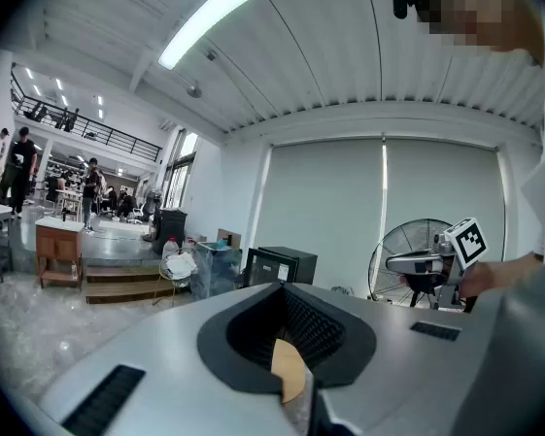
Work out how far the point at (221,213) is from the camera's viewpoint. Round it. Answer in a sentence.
The camera is separated from the point at (221,213) by 2.5 m.
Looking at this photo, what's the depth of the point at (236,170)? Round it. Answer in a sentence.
The camera depth at the point at (236,170) is 2.4 m.
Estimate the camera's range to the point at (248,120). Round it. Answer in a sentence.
The depth of the point at (248,120) is 2.2 m.
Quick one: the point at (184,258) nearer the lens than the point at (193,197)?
yes
